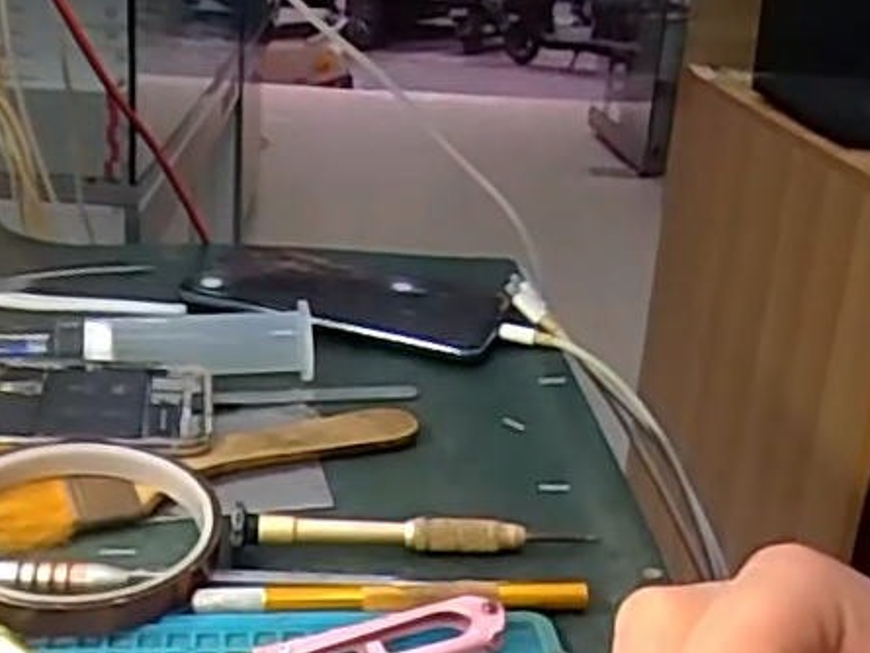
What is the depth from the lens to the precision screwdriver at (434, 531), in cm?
35.6
